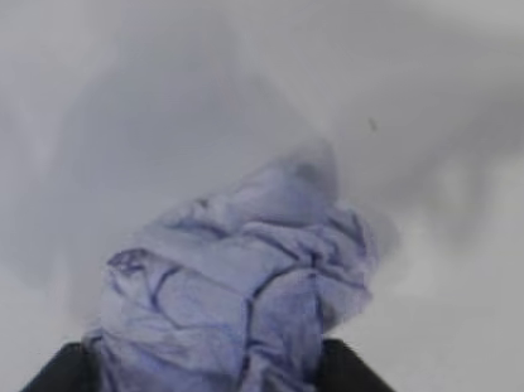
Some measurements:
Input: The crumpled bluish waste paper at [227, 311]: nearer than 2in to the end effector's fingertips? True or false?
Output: true
